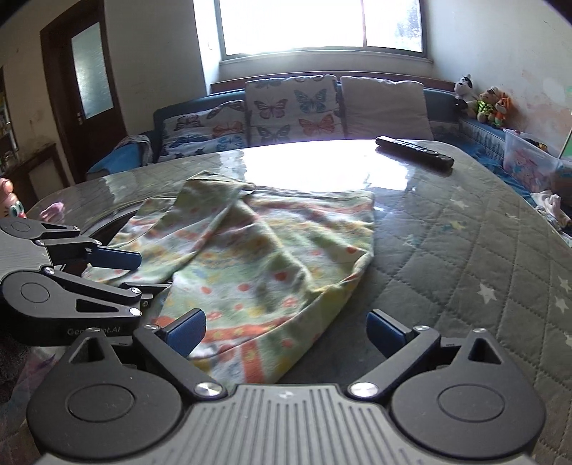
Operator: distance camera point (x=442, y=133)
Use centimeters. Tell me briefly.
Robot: The distance from the camera to point (x=442, y=133) is 154.0 centimeters.
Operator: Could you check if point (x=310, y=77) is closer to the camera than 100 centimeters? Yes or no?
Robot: No
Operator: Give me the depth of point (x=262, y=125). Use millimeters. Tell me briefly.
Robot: The distance between the lens and point (x=262, y=125) is 1586 millimeters.
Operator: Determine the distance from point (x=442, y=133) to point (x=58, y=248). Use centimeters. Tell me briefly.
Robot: A string stretched from point (x=442, y=133) to point (x=58, y=248) would measure 207.6 centimeters.
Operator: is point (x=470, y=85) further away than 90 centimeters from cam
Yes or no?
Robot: Yes
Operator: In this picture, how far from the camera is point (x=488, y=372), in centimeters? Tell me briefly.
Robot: The depth of point (x=488, y=372) is 5.0 centimeters.
